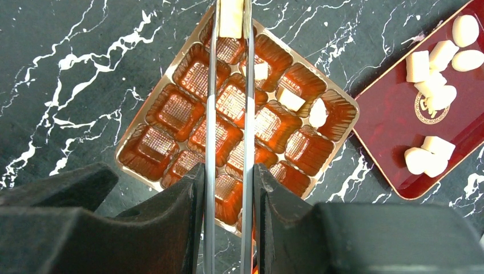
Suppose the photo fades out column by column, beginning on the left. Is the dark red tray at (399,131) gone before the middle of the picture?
no

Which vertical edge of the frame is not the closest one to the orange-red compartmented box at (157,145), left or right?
right

